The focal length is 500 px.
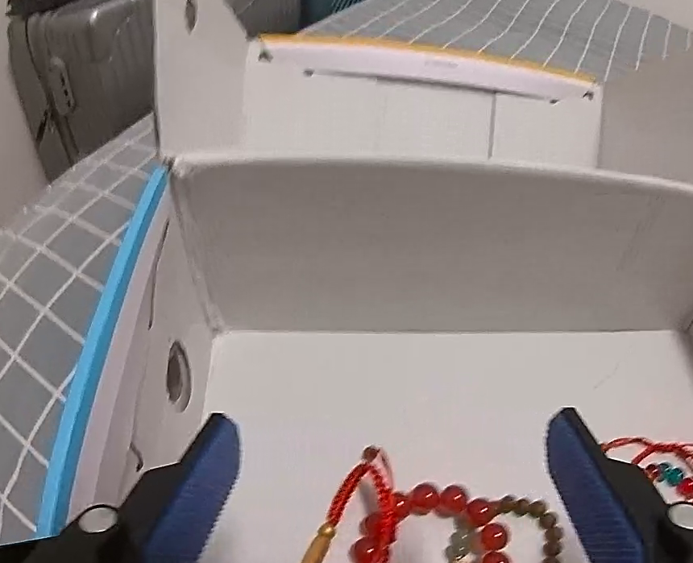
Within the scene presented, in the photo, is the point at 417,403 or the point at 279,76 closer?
the point at 417,403

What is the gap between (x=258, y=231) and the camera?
234 mm

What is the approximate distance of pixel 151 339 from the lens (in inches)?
7.47

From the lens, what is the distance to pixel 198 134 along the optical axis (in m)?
0.259

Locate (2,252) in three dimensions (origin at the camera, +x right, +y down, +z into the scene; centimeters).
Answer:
(-27.9, -2.5, 32.9)

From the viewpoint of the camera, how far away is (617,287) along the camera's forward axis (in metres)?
0.266

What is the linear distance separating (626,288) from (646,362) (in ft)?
0.186

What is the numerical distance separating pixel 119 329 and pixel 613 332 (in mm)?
292

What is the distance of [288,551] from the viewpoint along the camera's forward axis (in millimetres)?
205

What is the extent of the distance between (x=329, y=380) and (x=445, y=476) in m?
0.082

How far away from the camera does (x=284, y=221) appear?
0.759 ft

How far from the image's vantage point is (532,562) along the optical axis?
196 millimetres

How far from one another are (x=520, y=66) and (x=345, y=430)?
367mm

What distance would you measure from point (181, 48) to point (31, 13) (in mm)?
498

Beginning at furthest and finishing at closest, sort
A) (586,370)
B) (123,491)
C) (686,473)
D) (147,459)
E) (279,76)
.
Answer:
1. (279,76)
2. (586,370)
3. (686,473)
4. (147,459)
5. (123,491)

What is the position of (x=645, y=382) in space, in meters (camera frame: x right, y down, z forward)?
(0.188, 0.064, 0.268)

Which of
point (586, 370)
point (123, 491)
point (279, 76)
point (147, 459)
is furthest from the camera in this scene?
point (279, 76)

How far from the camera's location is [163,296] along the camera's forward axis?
0.675 ft

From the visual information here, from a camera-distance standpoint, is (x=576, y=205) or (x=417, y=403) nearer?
(x=576, y=205)

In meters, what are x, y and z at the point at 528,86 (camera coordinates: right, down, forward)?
(0.167, -0.186, 0.420)

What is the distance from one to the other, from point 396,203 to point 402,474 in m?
0.133

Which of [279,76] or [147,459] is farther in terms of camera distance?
[279,76]

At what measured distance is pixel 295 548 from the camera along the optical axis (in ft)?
0.676
